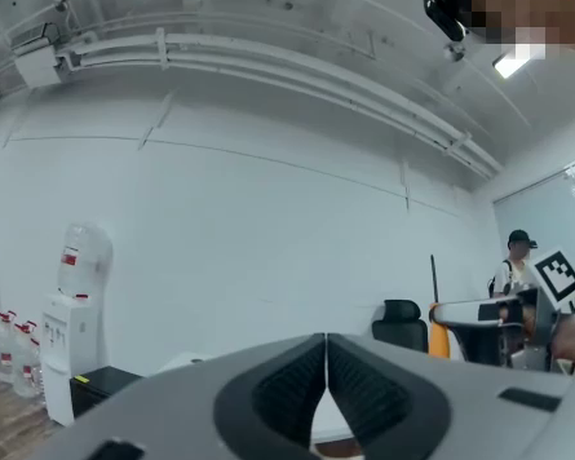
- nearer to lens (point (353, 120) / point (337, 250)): point (337, 250)
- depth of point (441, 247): 1.69 m
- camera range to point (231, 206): 1.45 m
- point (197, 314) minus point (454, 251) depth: -0.53 m
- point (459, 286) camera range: 1.59 m
